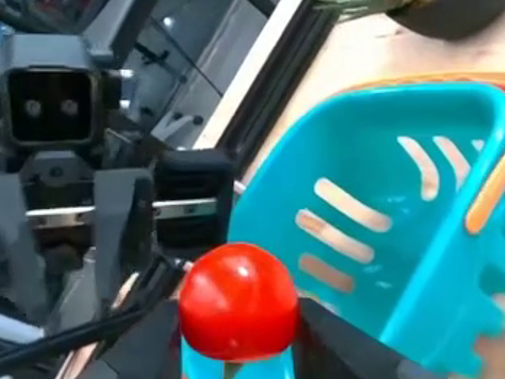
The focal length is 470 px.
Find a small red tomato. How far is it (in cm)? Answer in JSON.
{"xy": [238, 296], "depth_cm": 9.3}
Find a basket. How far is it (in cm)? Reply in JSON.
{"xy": [393, 202], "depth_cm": 34.4}
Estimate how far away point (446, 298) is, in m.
0.19
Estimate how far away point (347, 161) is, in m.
0.34
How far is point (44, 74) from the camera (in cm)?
21.3
